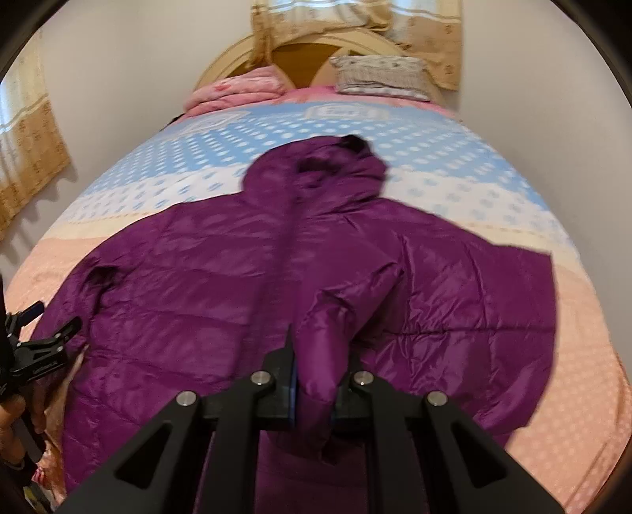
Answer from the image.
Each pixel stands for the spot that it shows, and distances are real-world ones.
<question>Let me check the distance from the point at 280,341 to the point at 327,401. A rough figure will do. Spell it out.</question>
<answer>twelve centimetres</answer>
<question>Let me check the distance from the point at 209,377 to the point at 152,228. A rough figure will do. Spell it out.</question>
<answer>twenty-five centimetres</answer>
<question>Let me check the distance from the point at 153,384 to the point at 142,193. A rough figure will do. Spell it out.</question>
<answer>forty-eight centimetres</answer>
